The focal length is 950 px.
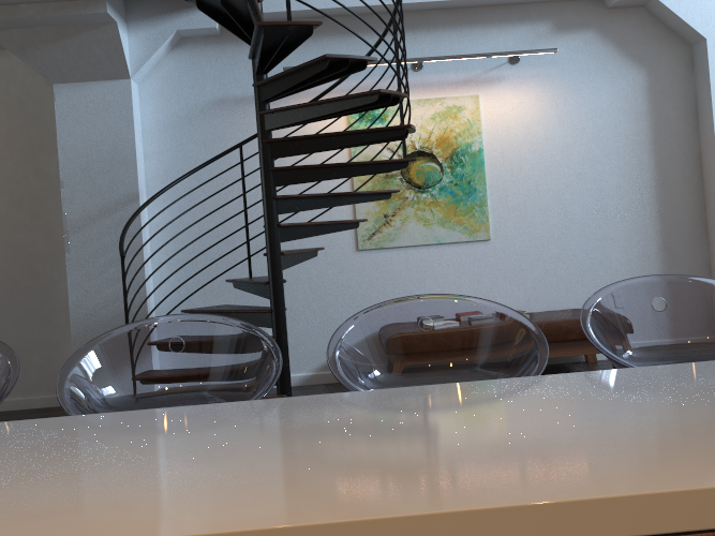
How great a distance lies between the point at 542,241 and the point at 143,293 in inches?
128

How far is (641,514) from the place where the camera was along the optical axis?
3.71 feet

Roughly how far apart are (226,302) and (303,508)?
6.66 meters

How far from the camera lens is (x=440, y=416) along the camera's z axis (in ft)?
5.51

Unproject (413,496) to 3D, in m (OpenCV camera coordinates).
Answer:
(0.07, 0.28, 1.19)

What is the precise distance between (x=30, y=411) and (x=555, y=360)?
167 inches

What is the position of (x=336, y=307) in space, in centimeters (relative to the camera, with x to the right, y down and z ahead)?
(-17, 32, 780)

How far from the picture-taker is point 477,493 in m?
1.18

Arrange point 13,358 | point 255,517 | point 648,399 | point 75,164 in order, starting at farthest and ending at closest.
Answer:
point 75,164, point 13,358, point 648,399, point 255,517

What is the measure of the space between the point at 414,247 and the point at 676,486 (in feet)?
21.9

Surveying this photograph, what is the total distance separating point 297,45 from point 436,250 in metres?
2.67

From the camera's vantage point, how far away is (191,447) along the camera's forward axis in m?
1.59

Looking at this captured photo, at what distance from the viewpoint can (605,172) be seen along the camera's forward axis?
7.84 meters

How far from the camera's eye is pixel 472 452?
1.39m

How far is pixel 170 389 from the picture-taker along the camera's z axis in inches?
97.0

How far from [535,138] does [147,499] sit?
6.90 m

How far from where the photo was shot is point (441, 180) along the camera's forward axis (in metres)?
7.78

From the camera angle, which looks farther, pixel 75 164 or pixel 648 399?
pixel 75 164

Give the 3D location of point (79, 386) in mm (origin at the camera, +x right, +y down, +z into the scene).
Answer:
(-664, 282, 2299)

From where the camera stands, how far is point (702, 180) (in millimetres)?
7873

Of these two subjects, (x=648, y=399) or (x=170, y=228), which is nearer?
(x=648, y=399)

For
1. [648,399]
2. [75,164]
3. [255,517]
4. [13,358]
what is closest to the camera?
[255,517]
